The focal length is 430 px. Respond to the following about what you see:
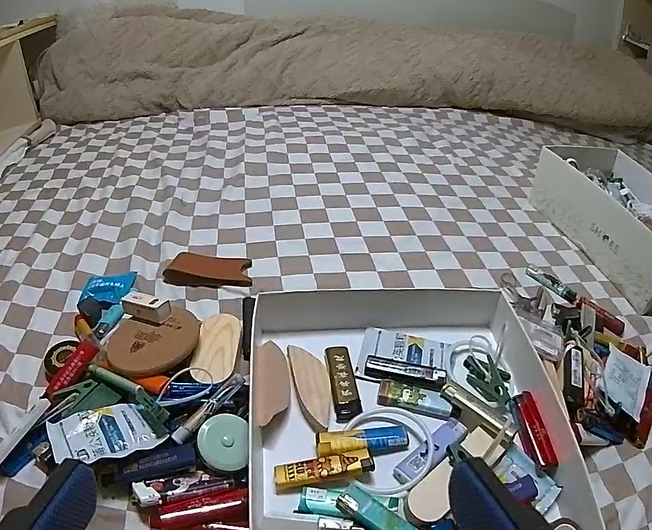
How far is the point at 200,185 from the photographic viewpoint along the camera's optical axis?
24.11 inches

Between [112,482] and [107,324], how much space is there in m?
0.159

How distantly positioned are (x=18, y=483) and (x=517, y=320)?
0.479m

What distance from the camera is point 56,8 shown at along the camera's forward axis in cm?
85.7

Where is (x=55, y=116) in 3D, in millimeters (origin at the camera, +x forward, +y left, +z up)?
(842, 639, 399)

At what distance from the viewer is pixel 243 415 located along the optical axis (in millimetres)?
311

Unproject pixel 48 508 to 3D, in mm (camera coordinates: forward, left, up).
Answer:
(66, 61, -52)

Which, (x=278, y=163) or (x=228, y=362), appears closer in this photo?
(x=228, y=362)

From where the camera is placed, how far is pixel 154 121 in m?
0.809

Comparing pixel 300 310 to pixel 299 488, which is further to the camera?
pixel 300 310

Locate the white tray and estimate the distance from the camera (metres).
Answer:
(384, 301), 0.408 metres

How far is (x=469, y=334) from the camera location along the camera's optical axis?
429mm

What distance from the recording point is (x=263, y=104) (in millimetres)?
913

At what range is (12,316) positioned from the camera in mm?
373

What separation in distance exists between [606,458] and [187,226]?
0.554 meters

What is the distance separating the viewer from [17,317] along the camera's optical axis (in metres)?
0.373

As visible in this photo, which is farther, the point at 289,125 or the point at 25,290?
the point at 289,125

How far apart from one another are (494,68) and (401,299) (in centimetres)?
76.6
